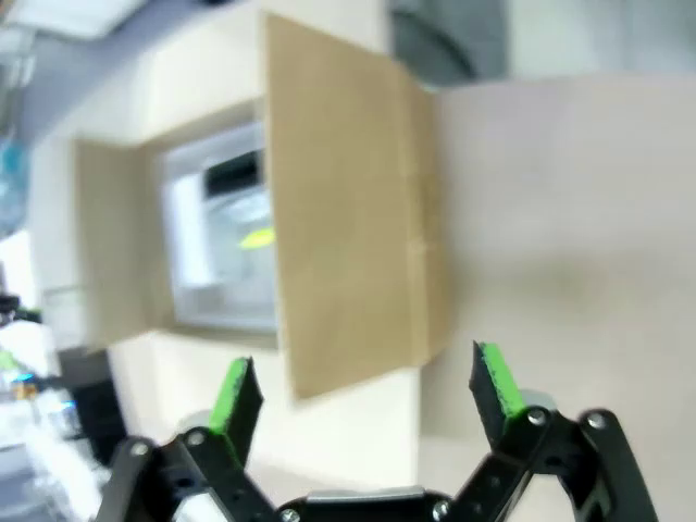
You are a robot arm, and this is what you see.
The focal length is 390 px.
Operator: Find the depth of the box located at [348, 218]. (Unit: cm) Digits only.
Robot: 24.9
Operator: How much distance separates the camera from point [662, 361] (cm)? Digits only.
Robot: 28.8
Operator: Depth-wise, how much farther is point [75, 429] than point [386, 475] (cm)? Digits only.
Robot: 108.9
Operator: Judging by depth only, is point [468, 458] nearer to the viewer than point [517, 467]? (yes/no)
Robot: no
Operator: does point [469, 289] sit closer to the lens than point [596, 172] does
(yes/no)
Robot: no
